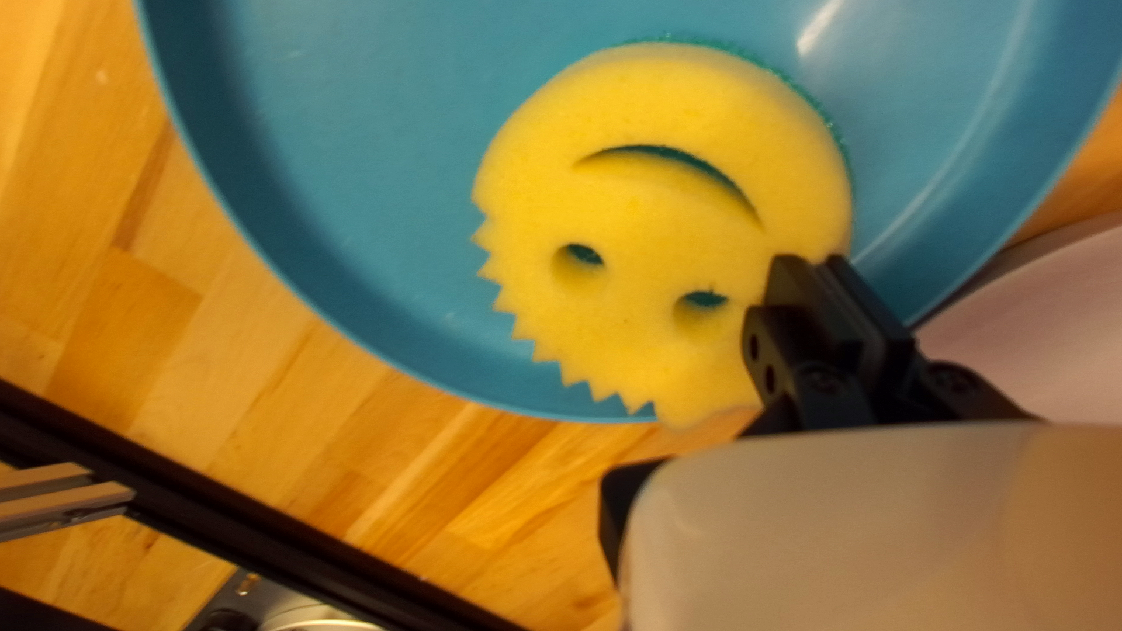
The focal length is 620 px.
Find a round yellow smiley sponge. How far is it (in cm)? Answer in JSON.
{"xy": [660, 178], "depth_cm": 15.0}
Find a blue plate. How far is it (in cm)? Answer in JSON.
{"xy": [345, 99], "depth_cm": 18.8}
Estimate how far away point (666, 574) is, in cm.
6.6
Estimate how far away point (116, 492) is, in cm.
25.6
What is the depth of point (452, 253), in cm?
21.4
